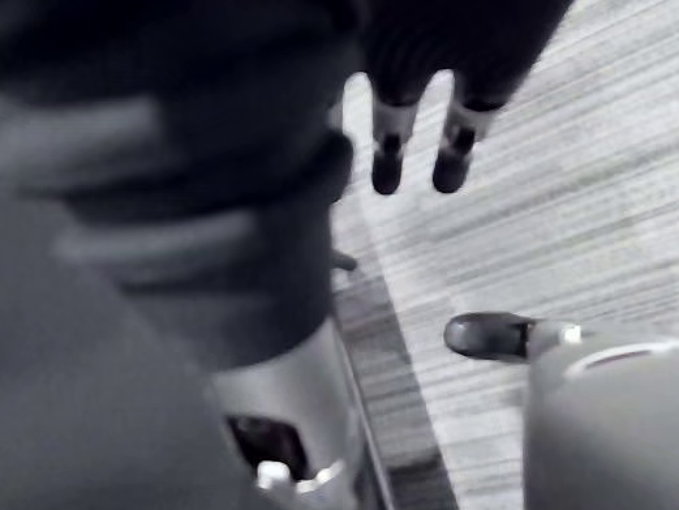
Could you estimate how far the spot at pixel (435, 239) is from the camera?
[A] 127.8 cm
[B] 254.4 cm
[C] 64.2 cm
[C] 64.2 cm
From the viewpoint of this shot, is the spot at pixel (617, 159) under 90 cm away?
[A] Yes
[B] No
[A] Yes
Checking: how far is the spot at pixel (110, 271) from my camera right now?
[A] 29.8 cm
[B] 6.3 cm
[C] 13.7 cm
[B] 6.3 cm
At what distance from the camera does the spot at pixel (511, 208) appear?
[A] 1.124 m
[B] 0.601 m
[B] 0.601 m
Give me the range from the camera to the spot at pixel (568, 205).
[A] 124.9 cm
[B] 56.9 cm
[B] 56.9 cm
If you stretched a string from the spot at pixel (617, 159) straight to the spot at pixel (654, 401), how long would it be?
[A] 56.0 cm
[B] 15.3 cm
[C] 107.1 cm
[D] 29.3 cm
[A] 56.0 cm
